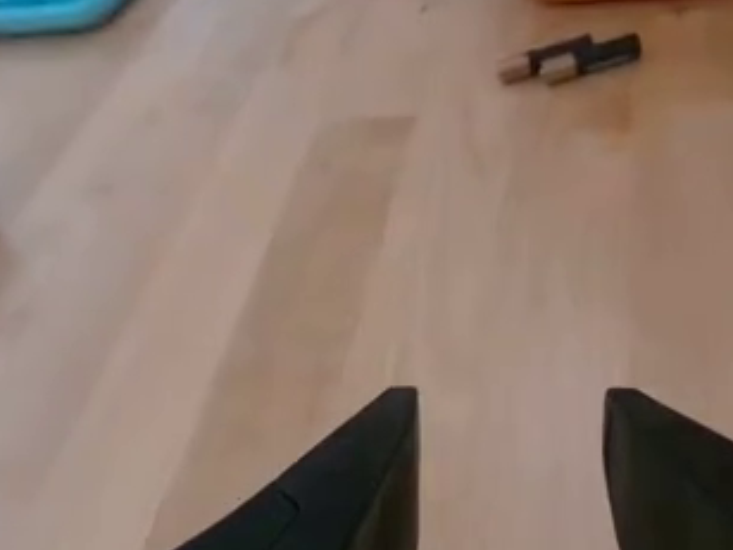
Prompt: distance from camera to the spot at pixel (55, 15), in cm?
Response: 50.5 centimetres

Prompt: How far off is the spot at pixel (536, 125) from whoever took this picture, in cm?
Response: 31.4 centimetres

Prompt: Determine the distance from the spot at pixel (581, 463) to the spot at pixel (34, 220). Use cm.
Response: 28.4 centimetres

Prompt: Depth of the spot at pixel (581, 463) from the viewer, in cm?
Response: 20.8 centimetres

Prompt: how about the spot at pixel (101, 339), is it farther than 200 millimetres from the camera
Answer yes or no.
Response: yes

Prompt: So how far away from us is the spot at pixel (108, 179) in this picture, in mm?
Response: 384 millimetres

